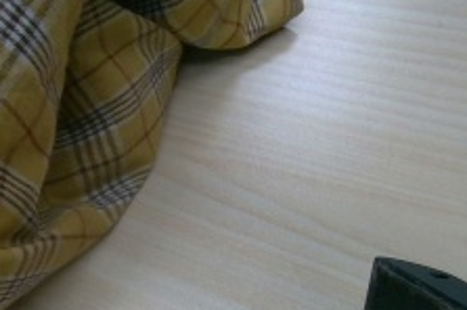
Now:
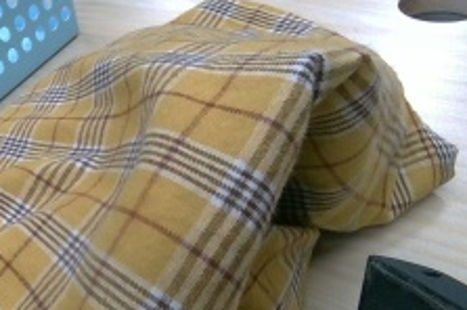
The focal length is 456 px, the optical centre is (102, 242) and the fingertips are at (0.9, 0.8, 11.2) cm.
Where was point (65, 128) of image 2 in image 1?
out of view
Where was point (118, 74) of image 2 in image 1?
out of view
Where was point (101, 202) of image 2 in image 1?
out of view
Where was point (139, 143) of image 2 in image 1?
out of view
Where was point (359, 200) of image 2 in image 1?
[210, 4]
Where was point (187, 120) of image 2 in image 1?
out of view
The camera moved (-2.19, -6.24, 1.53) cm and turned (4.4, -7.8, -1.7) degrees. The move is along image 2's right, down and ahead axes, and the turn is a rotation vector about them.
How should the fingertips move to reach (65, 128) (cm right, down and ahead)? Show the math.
Same point in image 1: out of view, so can't triangulate
Estimated depth ≈ 17.7 cm
Right of the camera = (x − centre x) × depth ÷ focal length = (65 − 102) × 17.7 ÷ 456 = -1.4 cm
Down from the camera = (y − centre y) × depth ÷ focal length = (128 − 242) × 17.7 ÷ 456 = -4.4 cm
Offset = (right, down, depth) − fingertips = (-1.4, -4.4, 17.7) − (0.9, 0.8, 11.2) = (-2.3, -5.2, 6.5) cm
If I closed now, would that point be between the fingertips? no
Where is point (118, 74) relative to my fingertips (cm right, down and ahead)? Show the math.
Same point in image 1: out of view, so can't triangulate
Estimated depth ≈ 15.0 cm
Right of the camera = (x − centre x) × depth ÷ focal length = (118 − 102) × 15.0 ÷ 456 = 0.5 cm
Down from the camera = (y − centre y) × depth ÷ focal length = (74 − 242) × 15.0 ÷ 456 = -5.5 cm
Offset = (right, down, depth) − fingertips = (0.5, -5.5, 15.0) − (0.9, 0.8, 11.2) = (-0.4, -6.3, 3.8) cm
If I closed now, would that point be between the fingertips? no
